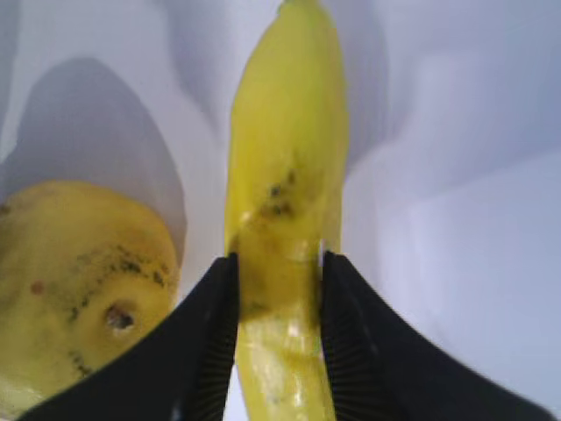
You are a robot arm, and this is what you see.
Query: From the gripper's perspective, how far above or below its aim is the banana at pixel <285, 202>?
[1] down: 0.03 m
[2] up: 0.03 m
Result: 2
Query: Tell me which way, left or right, the TCP should go for the pear at pixel <80, 288>.
[1] right
[2] left
Result: 2
